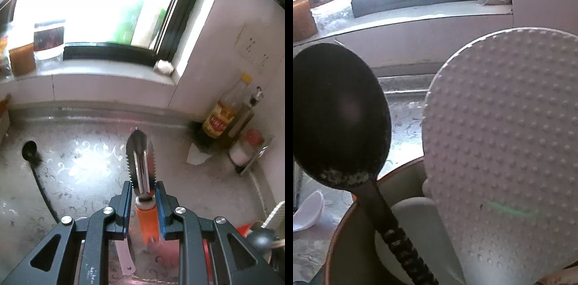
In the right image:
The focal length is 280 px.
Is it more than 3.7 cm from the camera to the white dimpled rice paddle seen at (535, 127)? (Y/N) Y
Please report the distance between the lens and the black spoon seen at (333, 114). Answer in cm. Somewhere near 8.5 cm.
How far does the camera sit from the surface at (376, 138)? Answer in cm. Roughly 9.0 cm from the viewpoint.
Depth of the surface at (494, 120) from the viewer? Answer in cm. Roughly 7.9 cm.
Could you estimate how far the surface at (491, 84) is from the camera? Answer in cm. Roughly 7.8 cm from the viewpoint.
